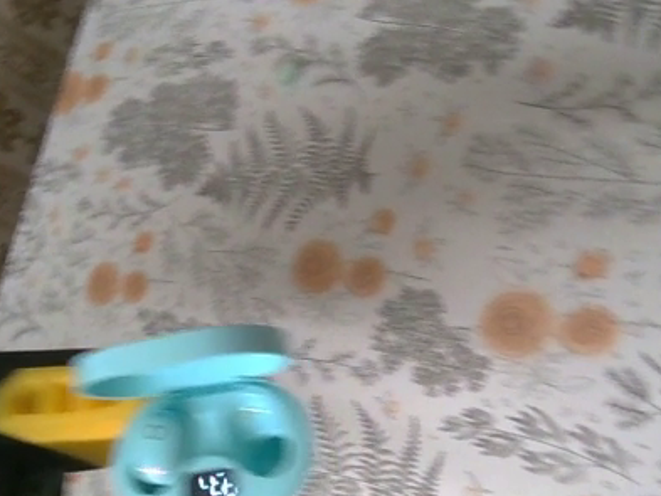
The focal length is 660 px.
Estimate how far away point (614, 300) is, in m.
0.366
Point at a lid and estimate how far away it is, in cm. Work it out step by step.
Location: (200, 357)
Edge pixels: (79, 378), (283, 344)
Span in the image = sqrt((283 - 79)**2 + (378 - 344)**2) = 207 px
Physical span ~ 5.4 cm
Depth = focal length * physical span / span in the image = 660 * 5.4 / 207 = 17.2 cm
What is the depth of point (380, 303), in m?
0.439
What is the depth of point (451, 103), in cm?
43.9
